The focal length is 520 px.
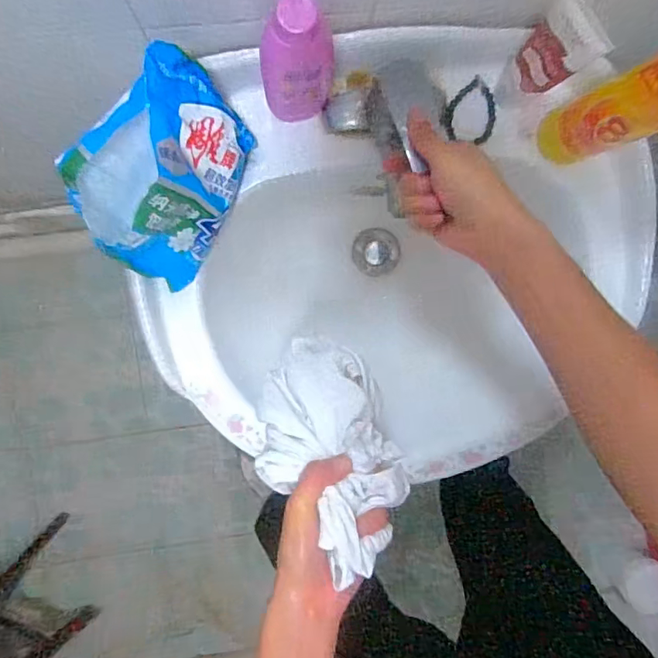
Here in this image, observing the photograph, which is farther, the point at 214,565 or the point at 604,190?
the point at 214,565

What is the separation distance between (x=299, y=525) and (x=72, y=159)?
1.117 ft

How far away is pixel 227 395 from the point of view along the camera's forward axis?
0.563 m

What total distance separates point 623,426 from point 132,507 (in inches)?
53.35

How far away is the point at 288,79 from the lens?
42.9 cm

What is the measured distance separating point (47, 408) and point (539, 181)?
123.5cm

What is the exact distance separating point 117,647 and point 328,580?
1257 millimetres

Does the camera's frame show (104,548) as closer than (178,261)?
No

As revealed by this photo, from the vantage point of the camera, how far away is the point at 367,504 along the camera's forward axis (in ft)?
1.364

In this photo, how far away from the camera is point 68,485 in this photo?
132.0cm

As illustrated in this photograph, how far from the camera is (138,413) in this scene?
139.7cm

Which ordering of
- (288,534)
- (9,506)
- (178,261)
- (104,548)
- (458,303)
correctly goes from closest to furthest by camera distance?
(288,534)
(178,261)
(458,303)
(9,506)
(104,548)

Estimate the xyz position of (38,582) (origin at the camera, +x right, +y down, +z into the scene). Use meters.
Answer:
(-0.706, 0.616, 1.255)

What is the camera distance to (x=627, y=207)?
54.9cm

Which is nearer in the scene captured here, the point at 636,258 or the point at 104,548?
the point at 636,258

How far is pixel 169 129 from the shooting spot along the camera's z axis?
41.1 centimetres

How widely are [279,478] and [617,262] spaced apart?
0.435 metres

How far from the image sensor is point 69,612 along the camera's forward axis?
4.245ft

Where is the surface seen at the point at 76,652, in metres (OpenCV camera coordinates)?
(-0.628, 0.803, 1.283)

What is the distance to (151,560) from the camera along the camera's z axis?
55.81 inches

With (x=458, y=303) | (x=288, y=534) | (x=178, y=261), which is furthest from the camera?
(x=458, y=303)

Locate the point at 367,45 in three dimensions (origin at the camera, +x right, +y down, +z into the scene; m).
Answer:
(0.038, -0.282, 0.513)

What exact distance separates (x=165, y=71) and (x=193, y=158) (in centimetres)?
6.8
